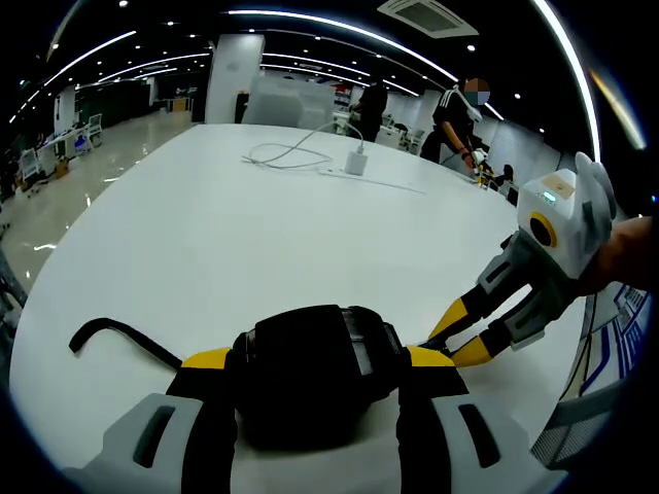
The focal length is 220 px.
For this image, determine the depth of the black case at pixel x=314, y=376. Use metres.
Approx. 0.07 meters.

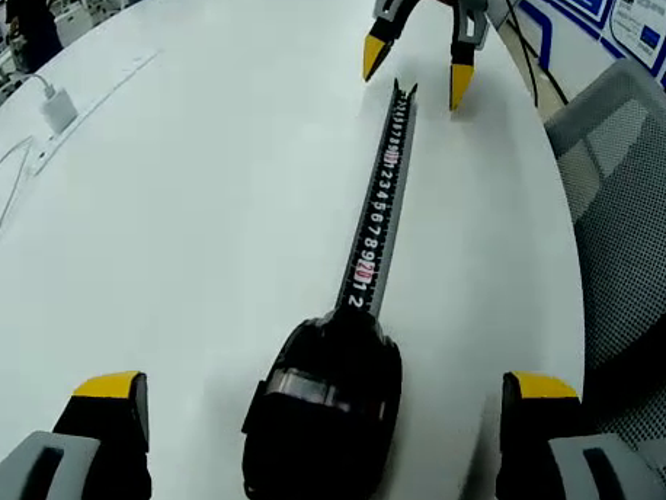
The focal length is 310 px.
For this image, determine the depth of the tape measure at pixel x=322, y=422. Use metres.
Approx. 0.08 meters.

